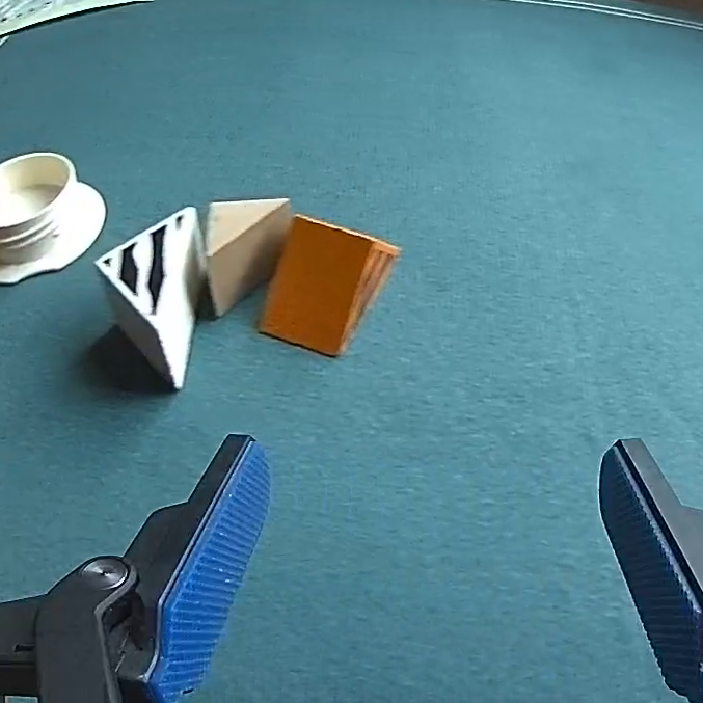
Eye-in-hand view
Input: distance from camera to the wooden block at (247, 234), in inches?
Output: 8.0 in
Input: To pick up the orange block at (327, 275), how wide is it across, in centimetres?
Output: 3.3 cm
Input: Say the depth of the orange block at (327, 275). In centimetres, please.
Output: 20.7 cm
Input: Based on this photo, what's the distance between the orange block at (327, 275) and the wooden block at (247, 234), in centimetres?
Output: 3.0 cm
